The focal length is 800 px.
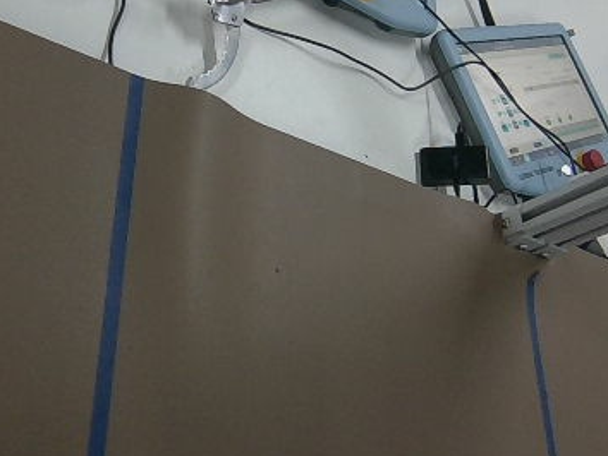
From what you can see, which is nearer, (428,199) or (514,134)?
(428,199)

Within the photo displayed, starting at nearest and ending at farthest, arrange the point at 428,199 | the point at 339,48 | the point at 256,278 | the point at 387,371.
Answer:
the point at 256,278
the point at 387,371
the point at 428,199
the point at 339,48

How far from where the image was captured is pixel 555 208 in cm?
69.6

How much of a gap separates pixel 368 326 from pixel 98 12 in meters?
0.35

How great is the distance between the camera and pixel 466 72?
3.074 ft

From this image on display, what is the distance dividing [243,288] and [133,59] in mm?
257

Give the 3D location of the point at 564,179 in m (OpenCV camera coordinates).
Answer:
(0.318, -0.060, 0.982)

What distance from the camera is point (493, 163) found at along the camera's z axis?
918mm

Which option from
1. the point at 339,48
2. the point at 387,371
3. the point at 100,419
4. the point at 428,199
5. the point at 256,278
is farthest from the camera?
the point at 339,48

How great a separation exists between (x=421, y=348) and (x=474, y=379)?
0.06m

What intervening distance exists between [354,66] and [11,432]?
0.57 metres

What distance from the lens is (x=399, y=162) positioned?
0.85 meters

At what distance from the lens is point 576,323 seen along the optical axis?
2.500 feet

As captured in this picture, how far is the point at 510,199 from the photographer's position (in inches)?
36.81

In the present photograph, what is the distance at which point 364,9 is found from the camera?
0.87 meters

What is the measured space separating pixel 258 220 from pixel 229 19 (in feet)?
0.85

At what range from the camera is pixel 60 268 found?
46.1 cm

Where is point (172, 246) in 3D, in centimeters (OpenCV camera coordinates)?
(-8.5, 1.2, 51.4)

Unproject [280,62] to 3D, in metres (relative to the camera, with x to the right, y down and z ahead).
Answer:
(-0.023, -0.166, 0.793)

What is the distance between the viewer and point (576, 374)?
2.405ft

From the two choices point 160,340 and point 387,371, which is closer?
point 160,340

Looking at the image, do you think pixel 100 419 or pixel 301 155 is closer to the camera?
pixel 100 419

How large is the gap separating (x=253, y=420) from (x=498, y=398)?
24.2 cm
